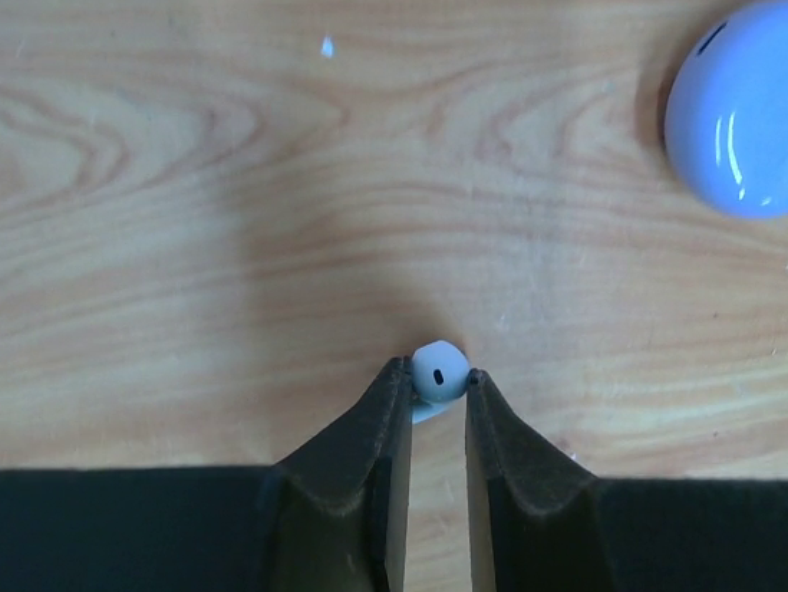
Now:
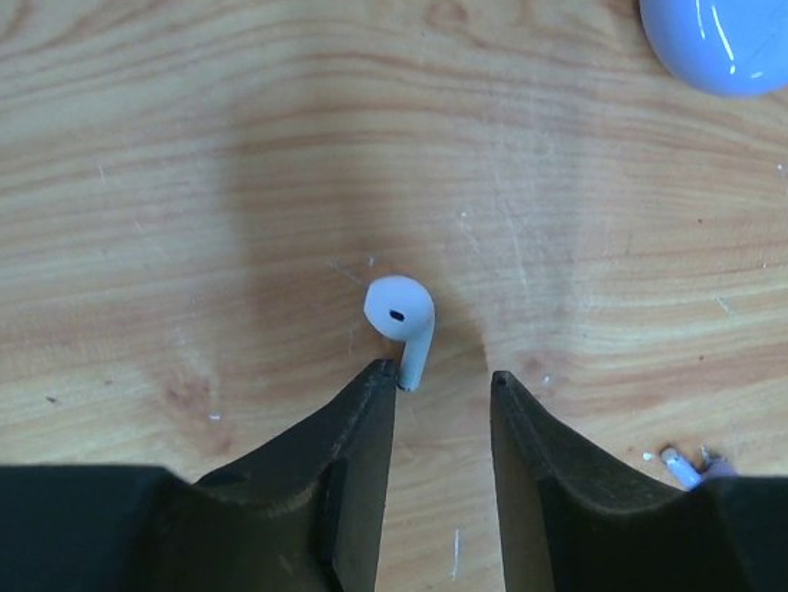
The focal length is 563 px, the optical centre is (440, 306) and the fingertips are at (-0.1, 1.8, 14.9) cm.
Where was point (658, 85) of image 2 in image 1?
[678, 202]
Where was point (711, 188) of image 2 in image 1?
[725, 287]
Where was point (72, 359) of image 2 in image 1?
[143, 452]
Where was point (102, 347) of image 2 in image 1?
[171, 440]
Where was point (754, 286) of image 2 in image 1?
[764, 370]
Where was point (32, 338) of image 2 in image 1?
[108, 434]
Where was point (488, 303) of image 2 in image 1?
[522, 393]
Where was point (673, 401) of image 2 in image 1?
[691, 472]
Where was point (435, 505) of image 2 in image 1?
[462, 573]
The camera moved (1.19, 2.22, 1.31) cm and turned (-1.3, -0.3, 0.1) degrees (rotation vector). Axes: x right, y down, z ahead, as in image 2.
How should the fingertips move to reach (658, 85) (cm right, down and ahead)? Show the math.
Same point in image 1: (678, 202)
Lens distortion: small
Corrected for the turn = (678, 202) rotated by (1.3, 0.3, -0.1) degrees = (682, 188)
Disparity in y = 188 − 85 = 103 px
Pixels from centre = 188 − 306 = -118 px
Depth = (focal length × move down − pixels from centre × move ahead) / disparity = (563 × 2.22 − (-118) × 1.31) / 103 = (1249.86 − (-154.58)) / 103 = 1404.44 / 103 = 13.6 cm
Right of the camera = (x − centre x) × depth / focal length = (658 − 440) × 13.6 / 563 = 5.3 cm
Down from the camera = (y − centre y) × depth / focal length = (85 − 306) × 13.6 / 563 = -5.3 cm
From the fingertips = (right, down, depth) − fingertips = (5.3, -5.3, 13.6) − (-0.1, 1.8, 14.9) = (5.4, -7.1, -1.3) cm
Between the fingers? no
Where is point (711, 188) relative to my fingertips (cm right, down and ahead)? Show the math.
Same point in image 1: (725, 287)
Lens distortion: small
Corrected for the turn = (725, 287) rotated by (1.3, 0.3, -0.1) degrees = (729, 274)
Disparity in y = 274 − 188 = 86 px
Pixels from centre = 274 − 306 = -32 px
Depth = (focal length × move down − pixels from centre × move ahead) / disparity = (563 × 2.22 − (-32) × 1.31) / 86 = (1249.86 − (-41.92)) / 86 = 1291.78 / 86 = 15.0 cm
Right of the camera = (x − centre x) × depth / focal length = (711 − 440) × 15.0 / 563 = 7.2 cm
Down from the camera = (y − centre y) × depth / focal length = (188 − 306) × 15.0 / 563 = -3.1 cm
From the fingertips = (right, down, depth) − fingertips = (7.2, -3.1, 15.0) − (-0.1, 1.8, 14.9) = (7.3, -4.9, 0.1) cm
Between the fingers? no
